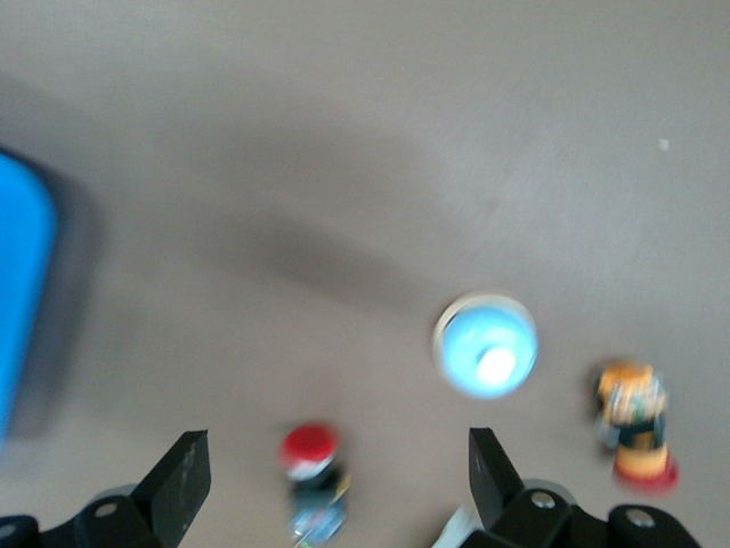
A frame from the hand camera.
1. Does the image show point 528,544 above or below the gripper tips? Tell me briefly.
Point 528,544 appears below the gripper tips in the image.
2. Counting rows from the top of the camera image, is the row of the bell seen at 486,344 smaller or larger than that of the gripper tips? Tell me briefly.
The row number is smaller for the bell seen at 486,344.
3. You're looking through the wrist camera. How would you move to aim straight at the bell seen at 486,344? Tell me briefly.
You'd go 3.2 inches right and 0.3 inches up.
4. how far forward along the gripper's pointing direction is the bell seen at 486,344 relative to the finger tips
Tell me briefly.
3.9 inches.
